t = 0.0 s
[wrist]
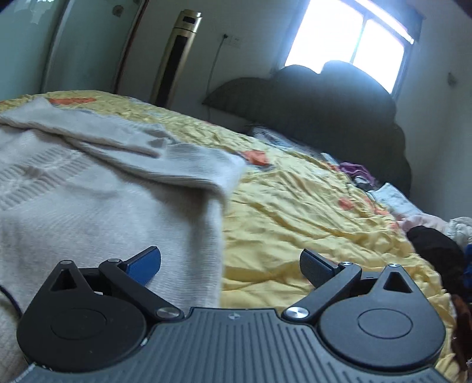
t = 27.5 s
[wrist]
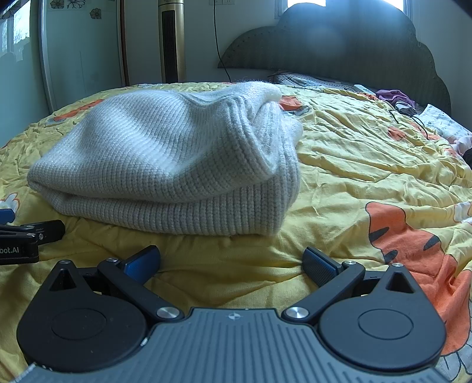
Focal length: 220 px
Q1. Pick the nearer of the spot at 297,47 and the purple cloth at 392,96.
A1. the purple cloth at 392,96

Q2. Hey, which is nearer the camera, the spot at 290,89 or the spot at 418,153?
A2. the spot at 418,153

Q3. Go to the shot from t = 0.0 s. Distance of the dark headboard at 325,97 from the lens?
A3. 1458 millimetres

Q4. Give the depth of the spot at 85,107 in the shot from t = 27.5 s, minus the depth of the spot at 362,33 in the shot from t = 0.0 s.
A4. -697 millimetres

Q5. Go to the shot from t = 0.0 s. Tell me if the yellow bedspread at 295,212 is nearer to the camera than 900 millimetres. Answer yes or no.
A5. yes

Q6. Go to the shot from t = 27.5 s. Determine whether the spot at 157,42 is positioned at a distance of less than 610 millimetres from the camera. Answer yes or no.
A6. no

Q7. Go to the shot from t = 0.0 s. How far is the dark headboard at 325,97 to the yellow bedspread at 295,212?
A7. 1482 millimetres

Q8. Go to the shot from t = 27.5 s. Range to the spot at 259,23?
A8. 1135 millimetres

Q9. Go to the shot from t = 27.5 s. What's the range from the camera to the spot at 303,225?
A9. 163 millimetres

